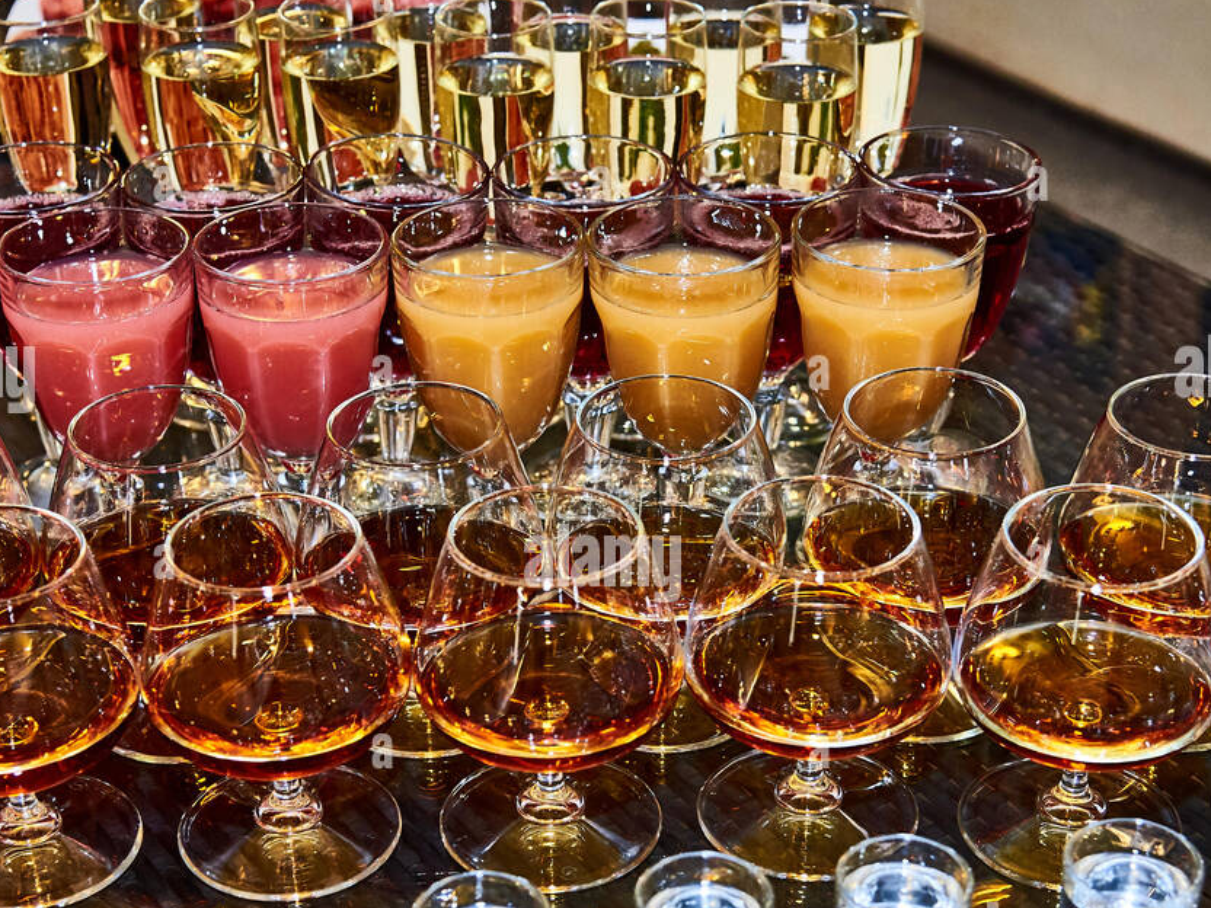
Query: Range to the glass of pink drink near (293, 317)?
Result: 1.15 m
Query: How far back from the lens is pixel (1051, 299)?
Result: 1.34 m
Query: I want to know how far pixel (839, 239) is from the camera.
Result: 1.21 m
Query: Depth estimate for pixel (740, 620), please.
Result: 1.02 m
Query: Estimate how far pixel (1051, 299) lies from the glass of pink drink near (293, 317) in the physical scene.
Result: 0.36 m
